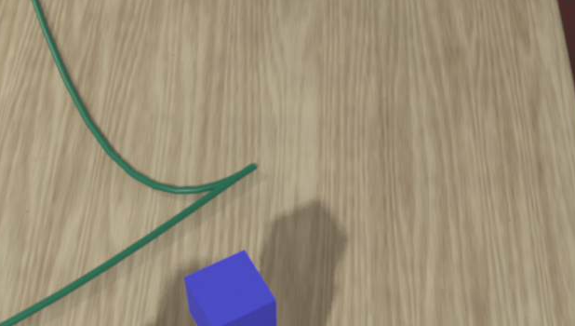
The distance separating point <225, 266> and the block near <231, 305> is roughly 20 mm.
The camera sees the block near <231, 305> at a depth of 444 mm.
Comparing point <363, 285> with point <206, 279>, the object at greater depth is point <363, 285>.
